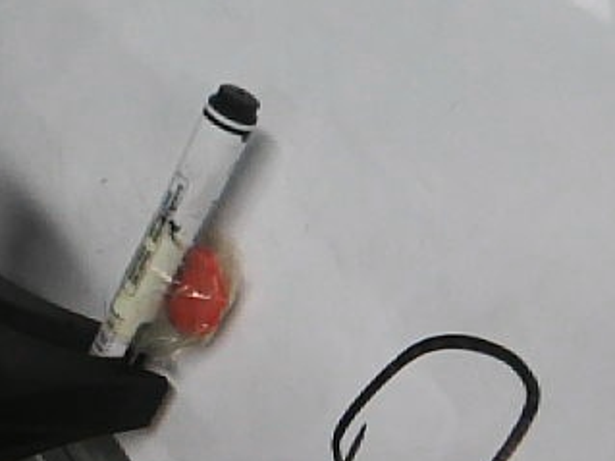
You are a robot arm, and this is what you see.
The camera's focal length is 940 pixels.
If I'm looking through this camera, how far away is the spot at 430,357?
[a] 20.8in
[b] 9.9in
[b]
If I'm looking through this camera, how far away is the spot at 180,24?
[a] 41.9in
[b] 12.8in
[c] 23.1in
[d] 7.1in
[b]
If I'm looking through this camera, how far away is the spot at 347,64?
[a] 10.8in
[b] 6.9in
[a]
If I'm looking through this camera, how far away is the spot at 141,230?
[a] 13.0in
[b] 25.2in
[a]
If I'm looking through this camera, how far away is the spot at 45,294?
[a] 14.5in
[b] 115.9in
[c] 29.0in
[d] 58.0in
[a]
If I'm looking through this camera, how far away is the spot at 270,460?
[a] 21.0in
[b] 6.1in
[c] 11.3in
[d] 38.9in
[c]
